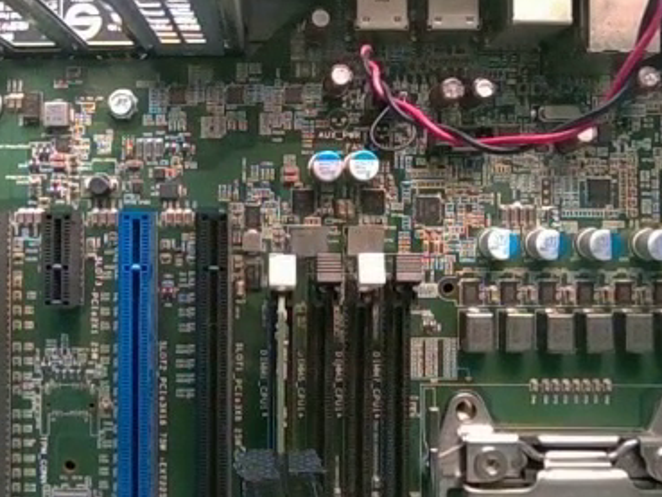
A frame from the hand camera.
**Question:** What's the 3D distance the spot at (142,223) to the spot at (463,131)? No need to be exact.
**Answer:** 0.09 metres.

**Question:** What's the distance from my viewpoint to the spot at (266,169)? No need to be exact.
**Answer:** 0.19 metres.

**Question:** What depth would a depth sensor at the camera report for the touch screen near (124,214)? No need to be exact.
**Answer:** I can't tell, because I don't see any touch screen.

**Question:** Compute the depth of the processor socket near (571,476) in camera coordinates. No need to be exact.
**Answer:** 0.20 metres.

